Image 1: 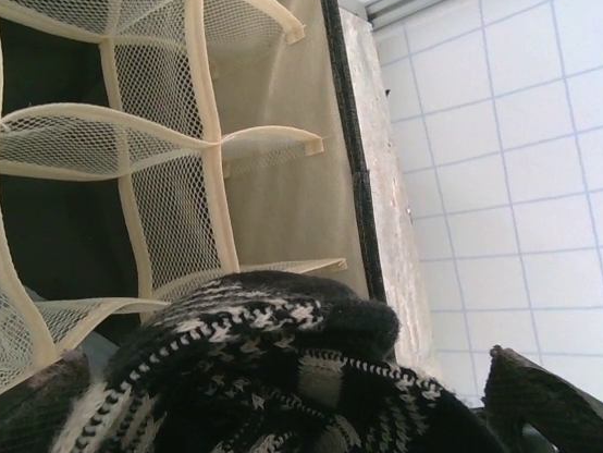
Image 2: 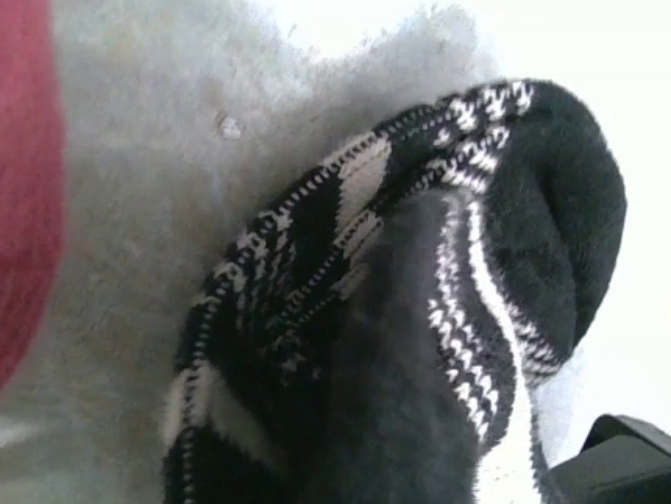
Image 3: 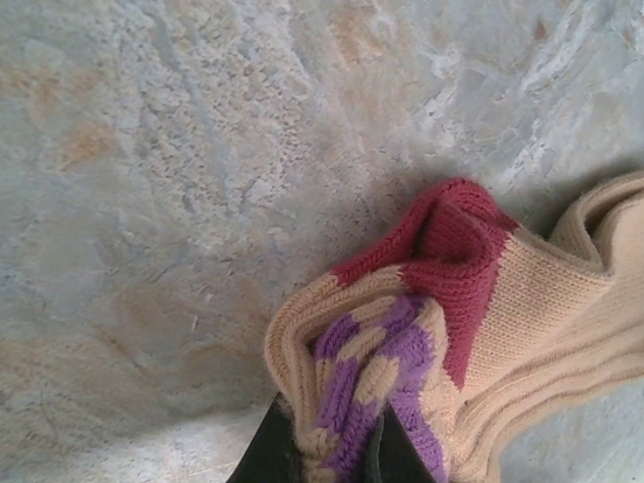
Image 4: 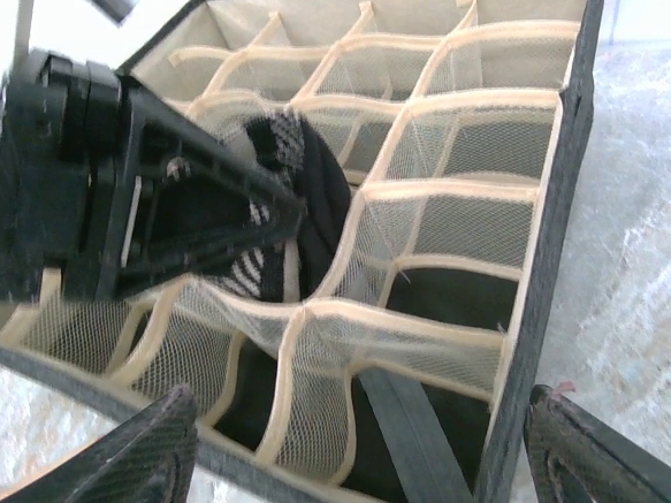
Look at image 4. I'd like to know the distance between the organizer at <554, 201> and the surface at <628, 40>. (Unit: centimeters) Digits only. 29.1
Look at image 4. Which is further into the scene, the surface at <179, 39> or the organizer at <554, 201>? surface at <179, 39>
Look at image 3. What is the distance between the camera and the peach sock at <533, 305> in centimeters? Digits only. 11.4
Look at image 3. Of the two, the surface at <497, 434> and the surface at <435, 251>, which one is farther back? surface at <497, 434>
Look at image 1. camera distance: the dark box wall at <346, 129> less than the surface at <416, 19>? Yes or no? Yes.
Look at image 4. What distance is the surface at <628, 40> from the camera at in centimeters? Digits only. 34.9
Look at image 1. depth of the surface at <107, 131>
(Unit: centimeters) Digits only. 13.6
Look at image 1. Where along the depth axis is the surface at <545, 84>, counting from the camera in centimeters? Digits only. 54.0
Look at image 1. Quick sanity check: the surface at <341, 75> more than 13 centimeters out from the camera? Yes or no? Yes.
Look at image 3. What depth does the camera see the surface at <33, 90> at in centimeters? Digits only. 6.3
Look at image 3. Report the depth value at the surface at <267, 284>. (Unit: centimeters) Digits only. 9.3
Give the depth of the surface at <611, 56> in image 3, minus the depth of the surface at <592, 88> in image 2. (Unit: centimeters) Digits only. -5.5
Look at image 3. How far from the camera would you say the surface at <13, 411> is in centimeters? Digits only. 7.4
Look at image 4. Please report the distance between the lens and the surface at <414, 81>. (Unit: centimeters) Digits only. 30.8
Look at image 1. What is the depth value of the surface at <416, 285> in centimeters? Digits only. 56.0
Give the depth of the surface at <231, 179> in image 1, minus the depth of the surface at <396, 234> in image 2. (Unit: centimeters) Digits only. 18.5
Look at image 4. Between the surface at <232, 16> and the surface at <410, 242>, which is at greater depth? surface at <232, 16>
